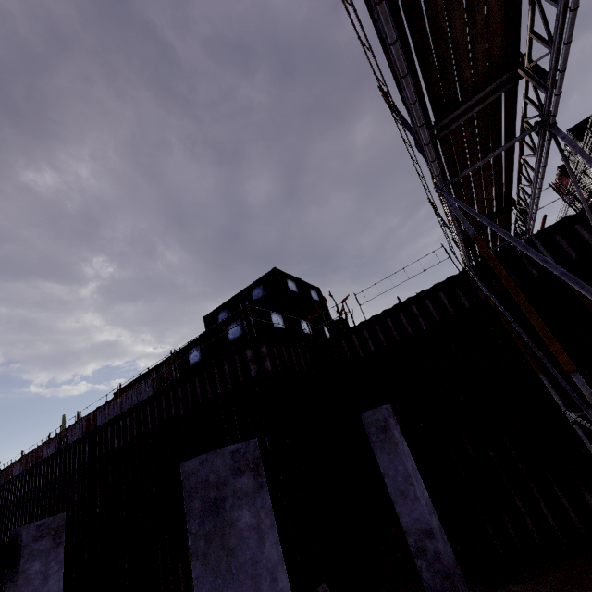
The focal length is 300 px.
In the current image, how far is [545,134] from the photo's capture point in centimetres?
431

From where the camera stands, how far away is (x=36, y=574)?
4.92 meters

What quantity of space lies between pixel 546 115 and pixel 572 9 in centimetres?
150

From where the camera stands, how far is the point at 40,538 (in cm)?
514

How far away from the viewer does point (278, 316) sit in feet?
45.7

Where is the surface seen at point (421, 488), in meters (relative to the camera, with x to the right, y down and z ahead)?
(2.73, 4.20, 6.45)

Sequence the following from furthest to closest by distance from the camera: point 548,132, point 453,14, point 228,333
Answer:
1. point 228,333
2. point 548,132
3. point 453,14

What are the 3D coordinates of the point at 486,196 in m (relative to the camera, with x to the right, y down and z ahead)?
(4.14, -2.17, 6.45)

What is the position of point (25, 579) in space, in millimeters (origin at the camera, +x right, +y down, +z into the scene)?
(-4395, 4606, 4809)

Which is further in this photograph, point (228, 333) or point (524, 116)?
point (228, 333)

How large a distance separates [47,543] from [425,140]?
8.74 meters

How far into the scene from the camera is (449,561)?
5.82 metres

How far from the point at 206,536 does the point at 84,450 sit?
1496cm

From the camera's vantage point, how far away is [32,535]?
510cm

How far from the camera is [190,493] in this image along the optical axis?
10.0 feet

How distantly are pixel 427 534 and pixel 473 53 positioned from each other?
8089mm

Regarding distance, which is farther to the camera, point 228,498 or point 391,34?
point 228,498

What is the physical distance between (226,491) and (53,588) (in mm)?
5068

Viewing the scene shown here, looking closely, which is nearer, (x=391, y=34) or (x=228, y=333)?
(x=391, y=34)

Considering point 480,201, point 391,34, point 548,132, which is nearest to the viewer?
point 391,34

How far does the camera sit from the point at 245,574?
260 cm

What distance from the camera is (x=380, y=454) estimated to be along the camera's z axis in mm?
6766

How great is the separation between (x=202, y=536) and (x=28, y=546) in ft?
15.2
